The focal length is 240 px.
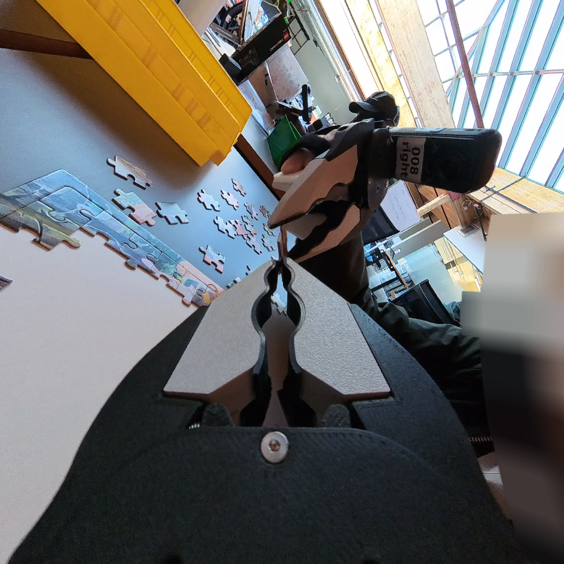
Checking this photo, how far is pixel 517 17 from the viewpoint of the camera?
4406 mm

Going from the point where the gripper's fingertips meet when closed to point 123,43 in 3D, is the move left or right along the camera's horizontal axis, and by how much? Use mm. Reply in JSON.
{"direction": "left", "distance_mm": 206}

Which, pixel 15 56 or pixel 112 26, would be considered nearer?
pixel 15 56

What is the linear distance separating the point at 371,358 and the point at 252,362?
3.7 centimetres

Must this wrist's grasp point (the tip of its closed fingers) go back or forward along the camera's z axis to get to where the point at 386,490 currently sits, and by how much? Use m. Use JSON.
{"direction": "back", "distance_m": 0.109}

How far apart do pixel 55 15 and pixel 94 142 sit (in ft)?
0.66

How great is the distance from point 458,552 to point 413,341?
0.43m

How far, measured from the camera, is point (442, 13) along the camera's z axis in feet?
15.23

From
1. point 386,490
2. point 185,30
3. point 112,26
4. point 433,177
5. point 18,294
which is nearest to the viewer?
point 386,490

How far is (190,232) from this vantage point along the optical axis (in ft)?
1.03

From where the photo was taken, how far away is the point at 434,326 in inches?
16.80

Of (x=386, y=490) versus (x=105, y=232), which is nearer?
(x=386, y=490)

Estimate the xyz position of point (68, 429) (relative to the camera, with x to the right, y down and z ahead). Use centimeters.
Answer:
(-12.5, 8.6, 13.8)

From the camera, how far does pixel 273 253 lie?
1.626 ft

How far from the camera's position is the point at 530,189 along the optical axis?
15.975ft

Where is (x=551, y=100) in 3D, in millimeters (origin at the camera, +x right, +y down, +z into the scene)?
(5119, -3443, 4499)

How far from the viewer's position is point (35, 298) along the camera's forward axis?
155mm

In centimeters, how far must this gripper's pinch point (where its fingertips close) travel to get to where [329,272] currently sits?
24.2

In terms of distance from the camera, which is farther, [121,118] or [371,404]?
[121,118]

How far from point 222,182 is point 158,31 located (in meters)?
0.21

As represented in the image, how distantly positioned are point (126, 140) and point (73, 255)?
7.80 inches

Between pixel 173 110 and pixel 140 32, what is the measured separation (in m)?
0.08

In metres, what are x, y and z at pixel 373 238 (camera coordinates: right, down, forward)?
(0.582, -0.274, 1.509)

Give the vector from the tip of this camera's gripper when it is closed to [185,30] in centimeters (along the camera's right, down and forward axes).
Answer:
(-17.7, -44.8, 28.3)

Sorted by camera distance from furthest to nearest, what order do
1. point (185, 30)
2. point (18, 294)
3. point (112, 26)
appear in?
point (185, 30), point (112, 26), point (18, 294)

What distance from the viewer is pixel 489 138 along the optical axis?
0.555 ft

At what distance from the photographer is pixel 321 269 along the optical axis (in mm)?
381
